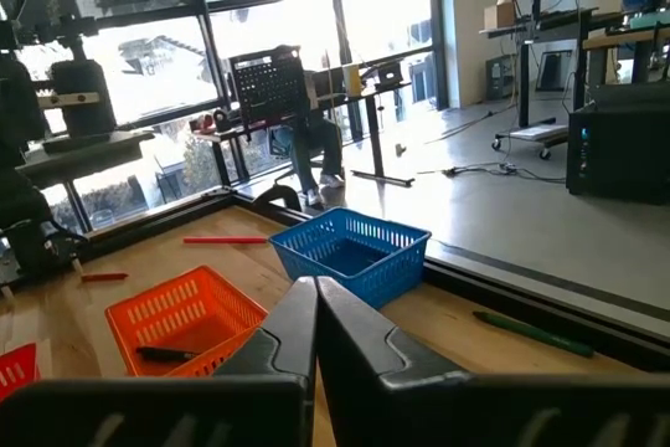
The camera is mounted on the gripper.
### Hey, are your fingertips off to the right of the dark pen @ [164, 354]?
Yep

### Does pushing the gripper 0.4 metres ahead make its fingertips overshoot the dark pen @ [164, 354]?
Yep

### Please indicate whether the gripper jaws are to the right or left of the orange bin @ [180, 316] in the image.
right

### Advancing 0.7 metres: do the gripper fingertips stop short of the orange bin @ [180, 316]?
Nope

